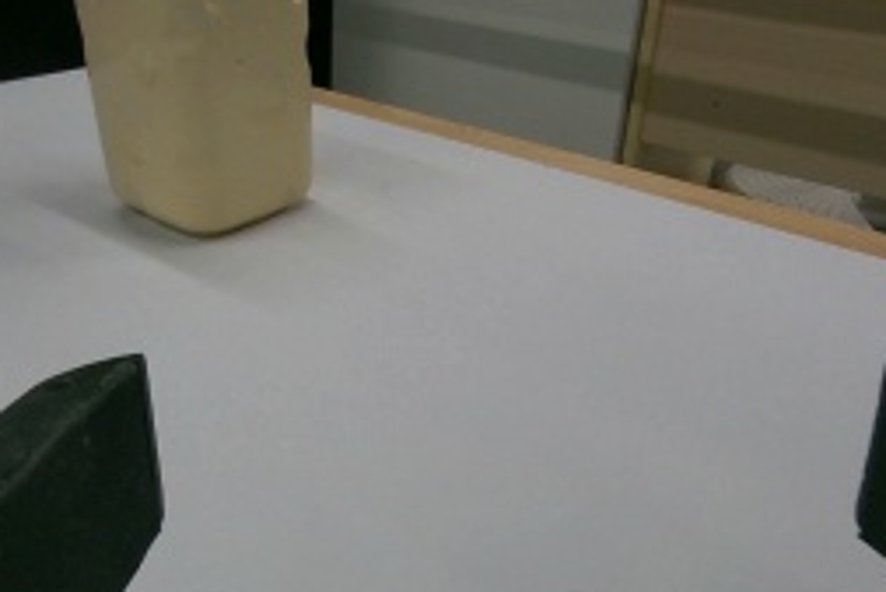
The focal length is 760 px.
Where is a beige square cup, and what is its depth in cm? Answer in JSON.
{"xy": [197, 50], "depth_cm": 31.0}
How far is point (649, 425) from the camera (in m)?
0.250
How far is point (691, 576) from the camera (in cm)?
19.6
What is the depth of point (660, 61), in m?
1.437
